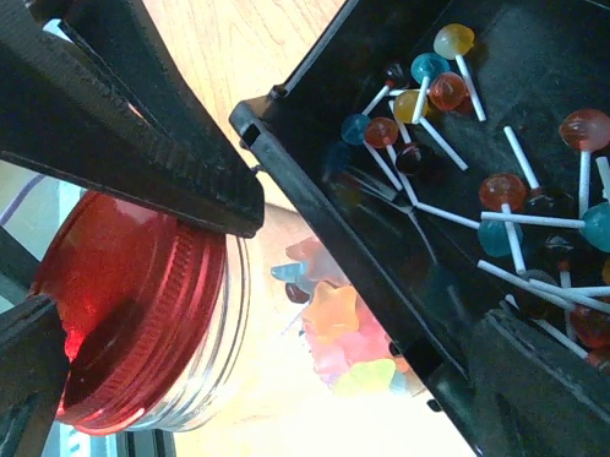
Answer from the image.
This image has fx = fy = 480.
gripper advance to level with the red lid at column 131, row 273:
1cm
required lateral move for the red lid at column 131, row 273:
left
